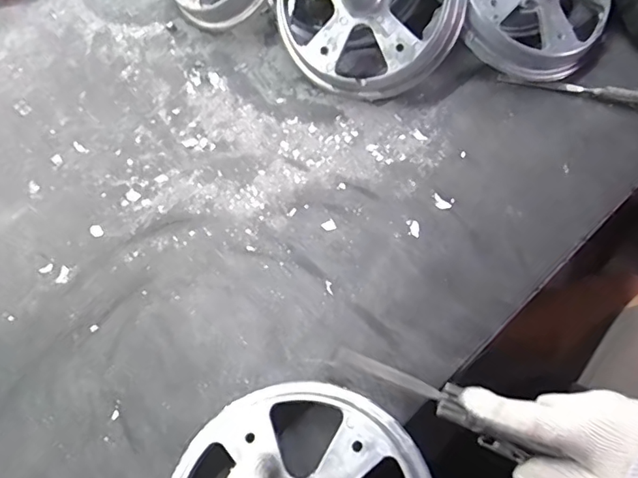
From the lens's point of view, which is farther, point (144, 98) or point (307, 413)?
point (144, 98)

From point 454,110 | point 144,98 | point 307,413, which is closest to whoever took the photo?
point 307,413

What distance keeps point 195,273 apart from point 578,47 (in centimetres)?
45.3

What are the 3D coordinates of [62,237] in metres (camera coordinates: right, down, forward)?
(-0.258, -0.002, 0.542)

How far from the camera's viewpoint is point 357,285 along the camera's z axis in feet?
1.614

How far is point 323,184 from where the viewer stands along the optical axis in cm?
54.6

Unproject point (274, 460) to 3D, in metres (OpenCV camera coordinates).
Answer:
(-0.033, 0.167, 0.402)

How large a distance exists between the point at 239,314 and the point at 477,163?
284 millimetres

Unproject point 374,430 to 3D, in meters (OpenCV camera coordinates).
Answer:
(0.044, 0.150, 0.409)

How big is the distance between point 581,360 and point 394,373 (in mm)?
315

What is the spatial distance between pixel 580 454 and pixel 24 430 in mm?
441

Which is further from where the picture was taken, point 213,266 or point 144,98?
point 144,98

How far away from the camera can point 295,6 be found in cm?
58.1

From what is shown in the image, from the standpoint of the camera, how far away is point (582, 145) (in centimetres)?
51.2

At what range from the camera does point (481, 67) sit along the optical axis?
1.804 feet

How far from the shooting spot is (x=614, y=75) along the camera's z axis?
0.528 metres

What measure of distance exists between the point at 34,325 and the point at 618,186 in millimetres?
576

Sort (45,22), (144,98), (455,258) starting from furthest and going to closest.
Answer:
(45,22)
(144,98)
(455,258)

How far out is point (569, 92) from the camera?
0.536 meters

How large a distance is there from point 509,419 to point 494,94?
1.119 feet

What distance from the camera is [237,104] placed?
602 mm

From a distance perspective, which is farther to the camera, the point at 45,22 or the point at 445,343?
the point at 45,22

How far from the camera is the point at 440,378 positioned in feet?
1.467
